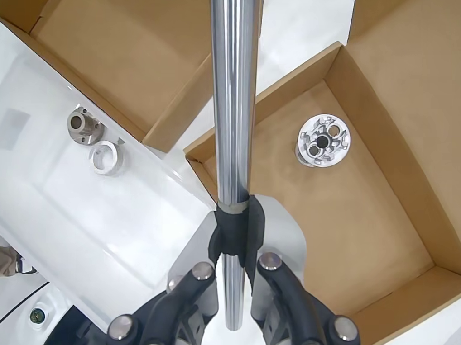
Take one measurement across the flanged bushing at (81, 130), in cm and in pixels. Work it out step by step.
Actual size ≈ 4.5 cm
Edges: (73, 140), (93, 117)
Apparent size = √((93 - 73)² + (140 - 117)²) = 30 px
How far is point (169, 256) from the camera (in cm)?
32.2
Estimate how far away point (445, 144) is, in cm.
20.8
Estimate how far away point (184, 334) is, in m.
0.071
